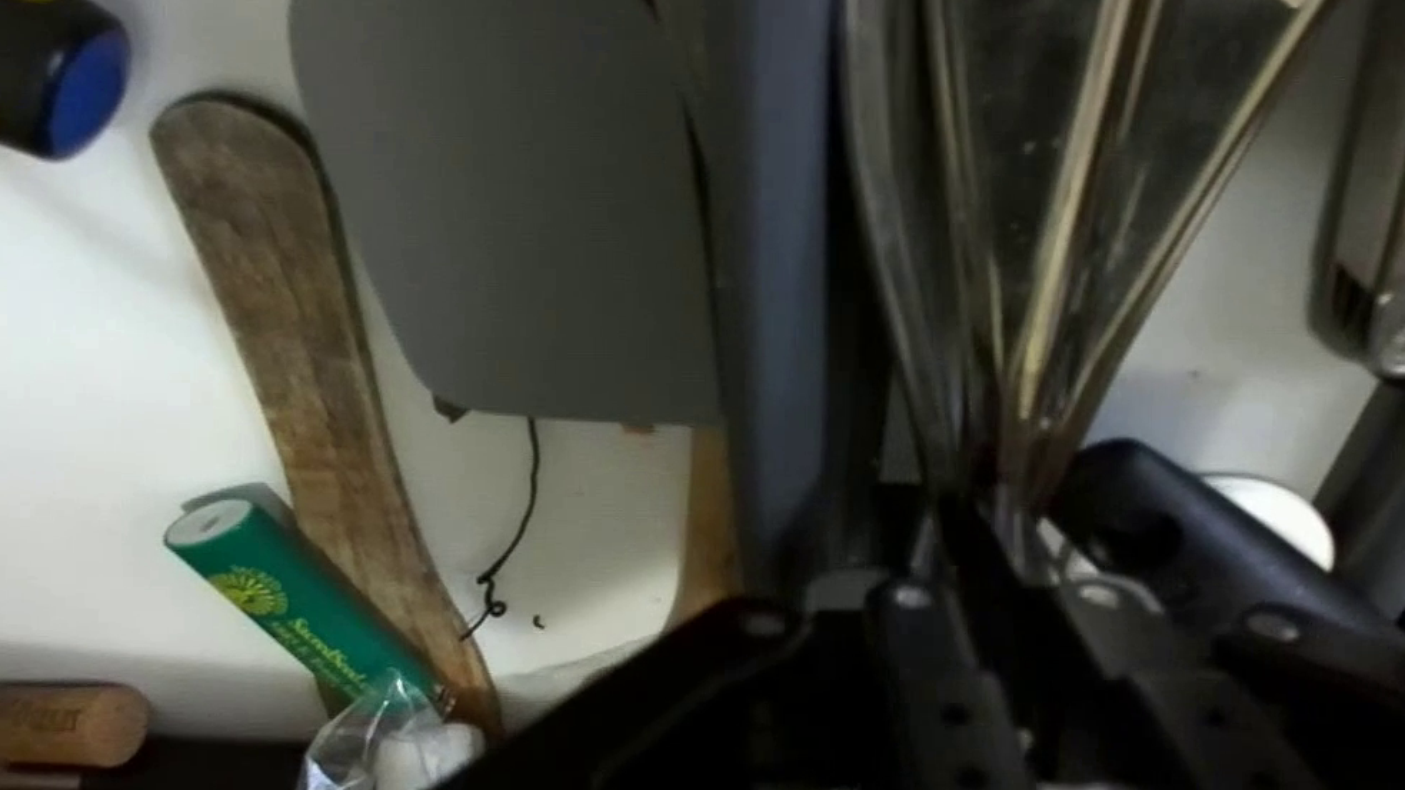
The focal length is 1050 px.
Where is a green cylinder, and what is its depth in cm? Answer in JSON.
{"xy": [240, 549], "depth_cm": 22.3}
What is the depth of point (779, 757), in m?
0.121
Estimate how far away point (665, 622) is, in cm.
25.4
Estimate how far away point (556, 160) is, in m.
0.150
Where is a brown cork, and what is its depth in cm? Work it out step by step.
Pixel: (30, 723)
Edge pixels: (54, 763), (55, 685)
Apparent span = sqrt((55 - 54)^2 + (763 - 685)^2) = 78 px
Physical span ≈ 2.1 cm
Distance = focal length * physical span / apparent span = 1050 * 2.1 / 78 = 28.3 cm
